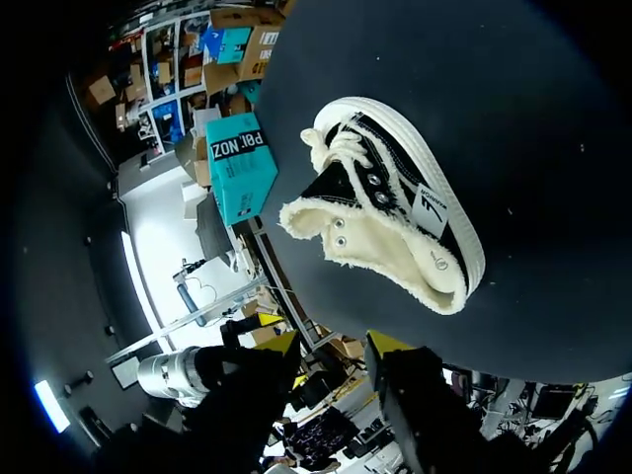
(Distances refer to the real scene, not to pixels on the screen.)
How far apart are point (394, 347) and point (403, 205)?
107 millimetres

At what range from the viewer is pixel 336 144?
168mm

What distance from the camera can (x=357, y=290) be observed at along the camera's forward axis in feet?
1.300

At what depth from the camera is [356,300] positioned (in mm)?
414

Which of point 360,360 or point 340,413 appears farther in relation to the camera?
point 360,360

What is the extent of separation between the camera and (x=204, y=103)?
6.425 ft

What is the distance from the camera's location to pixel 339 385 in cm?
212.9

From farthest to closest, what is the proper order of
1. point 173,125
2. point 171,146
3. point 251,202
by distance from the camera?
point 171,146 → point 173,125 → point 251,202

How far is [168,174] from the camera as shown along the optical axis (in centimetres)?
267.9

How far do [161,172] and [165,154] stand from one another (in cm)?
35.9

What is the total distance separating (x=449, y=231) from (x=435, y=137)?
0.092 metres

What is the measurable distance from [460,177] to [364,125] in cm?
10.2

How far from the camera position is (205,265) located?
9.184 feet

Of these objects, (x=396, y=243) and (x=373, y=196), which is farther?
(x=396, y=243)

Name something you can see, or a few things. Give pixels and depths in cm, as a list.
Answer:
- teal cardboard shoebox (241, 163): 43.5 cm

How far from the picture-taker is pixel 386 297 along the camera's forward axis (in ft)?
1.074

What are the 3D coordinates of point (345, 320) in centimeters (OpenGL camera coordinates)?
(3.9, -17.2, -50.5)

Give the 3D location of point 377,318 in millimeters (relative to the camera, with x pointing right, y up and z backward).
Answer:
(91, -126, -374)
